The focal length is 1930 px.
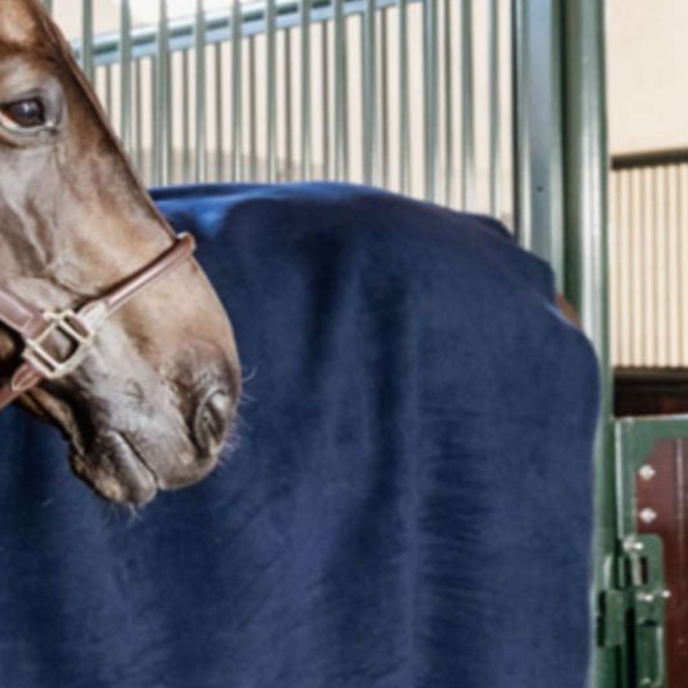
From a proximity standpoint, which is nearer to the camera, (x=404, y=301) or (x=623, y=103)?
(x=404, y=301)

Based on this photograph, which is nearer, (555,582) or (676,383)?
(555,582)

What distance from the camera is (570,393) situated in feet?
6.73

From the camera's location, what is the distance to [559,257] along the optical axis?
2.40 meters

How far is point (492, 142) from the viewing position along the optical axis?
2.41m

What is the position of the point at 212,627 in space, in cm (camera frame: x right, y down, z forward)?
(-12, 25, 172)

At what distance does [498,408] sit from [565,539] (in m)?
0.17

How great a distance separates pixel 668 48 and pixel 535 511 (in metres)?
6.07

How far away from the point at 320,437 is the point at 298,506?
70 millimetres

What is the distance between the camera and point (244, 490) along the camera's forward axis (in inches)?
68.8

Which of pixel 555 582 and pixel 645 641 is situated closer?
pixel 555 582

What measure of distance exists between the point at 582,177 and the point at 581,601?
0.59 meters

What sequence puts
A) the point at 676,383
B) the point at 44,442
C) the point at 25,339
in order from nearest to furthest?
1. the point at 25,339
2. the point at 44,442
3. the point at 676,383

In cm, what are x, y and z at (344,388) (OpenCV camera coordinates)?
(0, 4, 185)

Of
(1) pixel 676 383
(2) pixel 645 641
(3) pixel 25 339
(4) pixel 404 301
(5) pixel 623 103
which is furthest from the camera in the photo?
(5) pixel 623 103

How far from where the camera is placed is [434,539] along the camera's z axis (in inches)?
76.6

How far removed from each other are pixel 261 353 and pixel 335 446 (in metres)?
0.12

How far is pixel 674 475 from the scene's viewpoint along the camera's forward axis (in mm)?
2501

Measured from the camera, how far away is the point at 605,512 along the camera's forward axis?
94.6 inches

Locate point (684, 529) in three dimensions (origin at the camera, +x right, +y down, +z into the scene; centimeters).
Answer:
(43, 23, 251)

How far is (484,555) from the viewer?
6.44 ft

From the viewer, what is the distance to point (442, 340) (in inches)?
75.8

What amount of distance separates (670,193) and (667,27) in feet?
2.20
